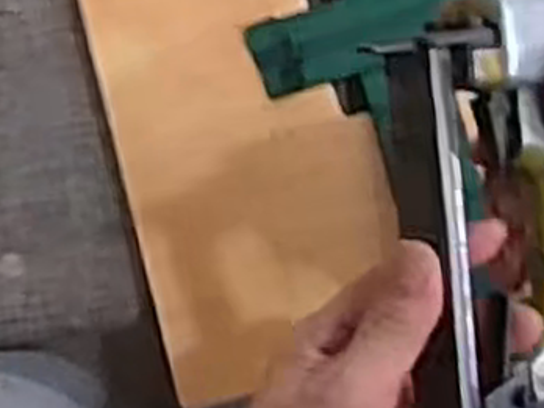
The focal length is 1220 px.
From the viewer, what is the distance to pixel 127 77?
667 millimetres

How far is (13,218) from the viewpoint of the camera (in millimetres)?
669

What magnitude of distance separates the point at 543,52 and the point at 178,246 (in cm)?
25.0

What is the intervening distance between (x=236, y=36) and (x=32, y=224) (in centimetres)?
14.9

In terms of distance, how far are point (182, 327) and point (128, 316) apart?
3.7cm

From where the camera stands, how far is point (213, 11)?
2.210 feet

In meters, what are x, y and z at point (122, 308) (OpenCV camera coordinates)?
(-0.077, 0.055, 0.648)

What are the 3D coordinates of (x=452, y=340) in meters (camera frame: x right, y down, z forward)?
(0.067, 0.051, 0.452)

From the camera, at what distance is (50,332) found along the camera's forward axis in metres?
0.650

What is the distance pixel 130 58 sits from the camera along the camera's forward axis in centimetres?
66.9

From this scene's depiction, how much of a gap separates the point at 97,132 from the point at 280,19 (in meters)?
0.117

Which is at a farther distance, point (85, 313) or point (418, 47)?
point (85, 313)

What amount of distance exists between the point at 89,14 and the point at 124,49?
0.028 metres

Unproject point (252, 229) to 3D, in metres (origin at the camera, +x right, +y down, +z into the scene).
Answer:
(-0.010, 0.013, 0.640)

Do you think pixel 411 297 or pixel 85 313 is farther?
pixel 85 313

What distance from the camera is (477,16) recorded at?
1.496 feet

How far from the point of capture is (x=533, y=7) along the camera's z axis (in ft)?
1.509

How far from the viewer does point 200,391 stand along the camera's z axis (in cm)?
61.5

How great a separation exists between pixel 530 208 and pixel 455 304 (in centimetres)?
6.7

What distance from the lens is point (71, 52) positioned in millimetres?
688

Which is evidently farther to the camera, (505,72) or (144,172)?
(144,172)
